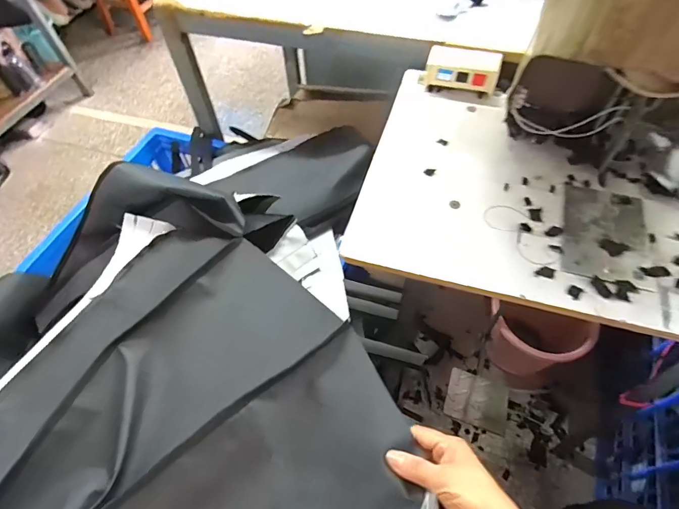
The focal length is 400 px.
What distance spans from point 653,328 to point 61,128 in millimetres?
2051

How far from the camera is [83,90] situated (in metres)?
1.75

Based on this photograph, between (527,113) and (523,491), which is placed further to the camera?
(523,491)

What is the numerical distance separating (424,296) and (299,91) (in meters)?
0.79

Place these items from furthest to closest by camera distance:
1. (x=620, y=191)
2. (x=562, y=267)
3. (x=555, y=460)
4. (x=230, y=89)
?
(x=230, y=89) → (x=555, y=460) → (x=620, y=191) → (x=562, y=267)

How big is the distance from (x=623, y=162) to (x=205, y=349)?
628mm

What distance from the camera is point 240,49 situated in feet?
6.17

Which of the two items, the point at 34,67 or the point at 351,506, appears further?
the point at 34,67

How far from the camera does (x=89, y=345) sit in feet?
2.03

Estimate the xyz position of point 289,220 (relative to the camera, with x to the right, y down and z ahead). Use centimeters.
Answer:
(-9.6, -6.5, 76.4)

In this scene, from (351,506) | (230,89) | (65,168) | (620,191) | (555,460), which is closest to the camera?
(351,506)

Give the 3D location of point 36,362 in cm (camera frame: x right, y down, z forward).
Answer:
(-46.4, 16.5, 60.7)

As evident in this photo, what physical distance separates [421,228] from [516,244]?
0.371ft

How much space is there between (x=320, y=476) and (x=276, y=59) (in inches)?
75.53

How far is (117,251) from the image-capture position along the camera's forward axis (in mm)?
741

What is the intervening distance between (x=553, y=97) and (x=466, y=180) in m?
0.23

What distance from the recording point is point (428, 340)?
1.11 m

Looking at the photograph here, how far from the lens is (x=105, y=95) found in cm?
180.6

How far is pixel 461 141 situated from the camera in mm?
575

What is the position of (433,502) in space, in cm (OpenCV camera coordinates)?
(8.5, 22.3, 35.5)

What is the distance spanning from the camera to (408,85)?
657 mm

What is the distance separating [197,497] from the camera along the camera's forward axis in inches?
17.25

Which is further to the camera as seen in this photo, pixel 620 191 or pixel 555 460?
pixel 555 460
